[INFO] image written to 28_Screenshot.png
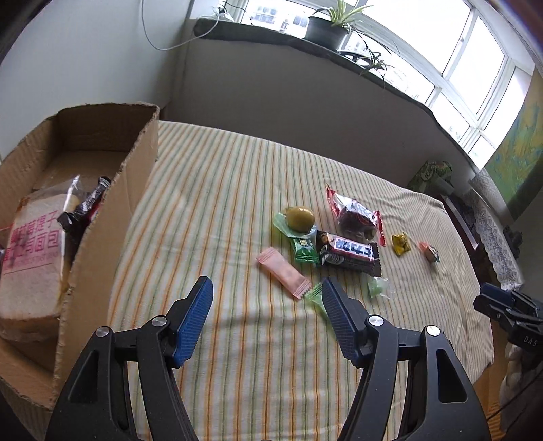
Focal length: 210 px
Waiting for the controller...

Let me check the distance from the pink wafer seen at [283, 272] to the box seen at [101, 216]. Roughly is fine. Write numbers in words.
fourteen centimetres

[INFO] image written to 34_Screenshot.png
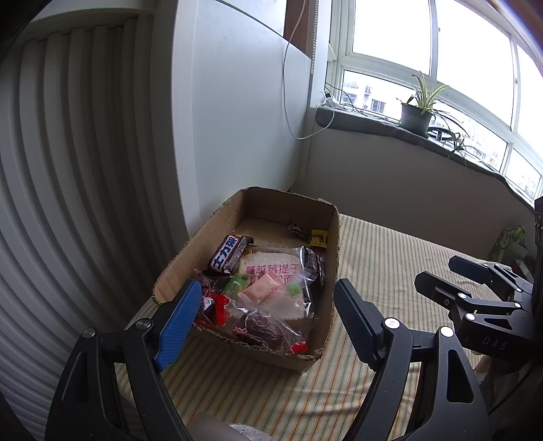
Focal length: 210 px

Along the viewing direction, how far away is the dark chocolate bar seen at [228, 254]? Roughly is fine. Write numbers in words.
twenty-four centimetres

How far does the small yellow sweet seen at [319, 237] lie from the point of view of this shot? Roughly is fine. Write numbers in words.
thirty-four centimetres

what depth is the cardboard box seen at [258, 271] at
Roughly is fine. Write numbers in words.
twenty-three centimetres

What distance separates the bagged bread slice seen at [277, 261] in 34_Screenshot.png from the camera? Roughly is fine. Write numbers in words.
twenty-four centimetres

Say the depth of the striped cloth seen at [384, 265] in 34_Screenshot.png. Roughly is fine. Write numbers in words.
thirty-one centimetres

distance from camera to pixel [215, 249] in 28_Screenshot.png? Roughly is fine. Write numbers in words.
seventeen centimetres

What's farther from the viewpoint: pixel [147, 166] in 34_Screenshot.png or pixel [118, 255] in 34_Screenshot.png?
pixel [118, 255] in 34_Screenshot.png

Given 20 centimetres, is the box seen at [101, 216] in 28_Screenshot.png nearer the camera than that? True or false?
true

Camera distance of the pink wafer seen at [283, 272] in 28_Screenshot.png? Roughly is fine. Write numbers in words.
seventeen centimetres

